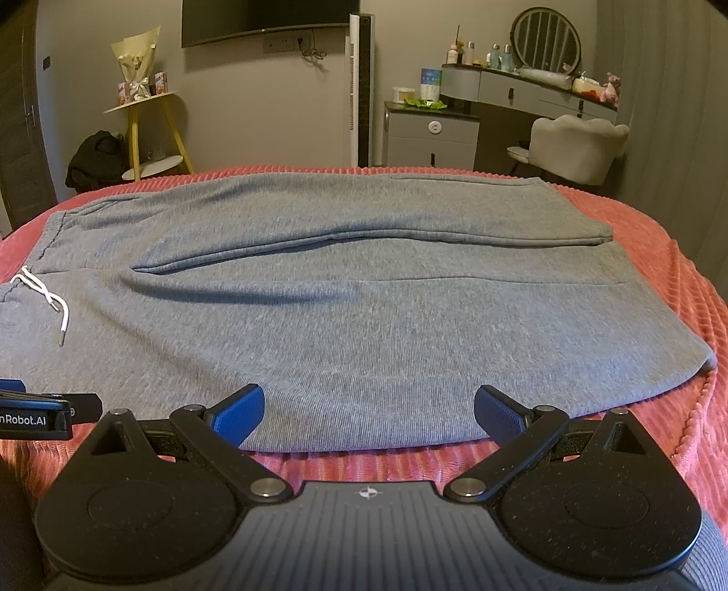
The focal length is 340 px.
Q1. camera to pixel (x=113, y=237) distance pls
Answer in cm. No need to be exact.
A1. It's roughly 39 cm from the lens.

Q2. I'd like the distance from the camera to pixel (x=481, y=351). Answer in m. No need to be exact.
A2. Estimated at 0.28 m.

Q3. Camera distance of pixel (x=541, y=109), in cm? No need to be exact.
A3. That's 122 cm.

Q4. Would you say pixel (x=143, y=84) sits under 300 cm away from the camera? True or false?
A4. true

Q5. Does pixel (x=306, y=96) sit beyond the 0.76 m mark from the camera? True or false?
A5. true

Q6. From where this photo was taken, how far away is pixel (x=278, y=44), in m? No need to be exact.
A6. Its depth is about 1.40 m.

